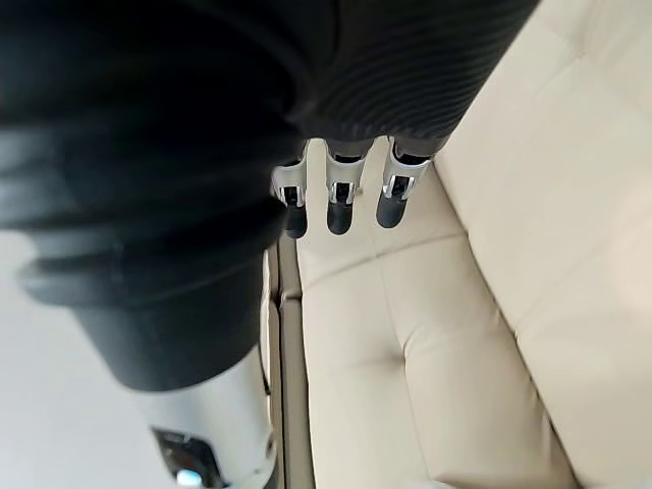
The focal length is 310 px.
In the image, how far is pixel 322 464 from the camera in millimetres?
518

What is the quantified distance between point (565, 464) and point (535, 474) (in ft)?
0.126

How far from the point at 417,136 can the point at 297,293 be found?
0.695 m

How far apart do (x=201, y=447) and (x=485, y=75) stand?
10.8 cm

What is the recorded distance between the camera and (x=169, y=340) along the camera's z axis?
5.4 centimetres

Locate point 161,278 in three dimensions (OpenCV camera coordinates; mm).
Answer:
(-24, 3, 47)

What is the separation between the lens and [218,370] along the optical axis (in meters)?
0.062

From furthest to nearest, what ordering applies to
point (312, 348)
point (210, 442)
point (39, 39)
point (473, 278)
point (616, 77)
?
point (312, 348)
point (473, 278)
point (616, 77)
point (210, 442)
point (39, 39)

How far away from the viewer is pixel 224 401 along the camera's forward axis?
0.066 metres

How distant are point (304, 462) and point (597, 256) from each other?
1.754ft

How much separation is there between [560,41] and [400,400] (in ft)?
1.638

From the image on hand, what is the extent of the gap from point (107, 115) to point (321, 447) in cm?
60.7

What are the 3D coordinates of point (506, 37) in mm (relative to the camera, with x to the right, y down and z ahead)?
(33, -39, 54)

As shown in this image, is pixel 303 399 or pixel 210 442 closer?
pixel 210 442

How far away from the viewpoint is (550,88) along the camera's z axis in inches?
13.06

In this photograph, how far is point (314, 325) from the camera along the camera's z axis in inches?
26.24

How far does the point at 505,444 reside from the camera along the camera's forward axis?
0.397m

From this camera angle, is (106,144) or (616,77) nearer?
(106,144)

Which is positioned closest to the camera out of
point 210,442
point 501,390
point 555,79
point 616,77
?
point 210,442

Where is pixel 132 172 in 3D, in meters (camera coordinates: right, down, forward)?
(-0.023, -0.010, 0.038)

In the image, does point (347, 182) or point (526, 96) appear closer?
point (347, 182)

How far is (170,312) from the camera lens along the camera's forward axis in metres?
0.051

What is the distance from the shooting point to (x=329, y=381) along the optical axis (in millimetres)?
578
